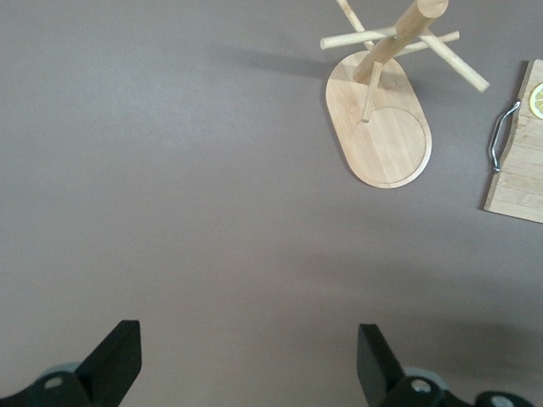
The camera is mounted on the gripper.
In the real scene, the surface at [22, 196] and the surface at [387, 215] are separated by 0.62 m, point to point.
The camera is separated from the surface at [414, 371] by 0.64 m.
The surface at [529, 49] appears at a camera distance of 0.57 m.
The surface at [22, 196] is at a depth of 0.63 m.
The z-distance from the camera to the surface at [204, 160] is 0.61 m.
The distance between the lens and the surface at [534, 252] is 0.61 m.
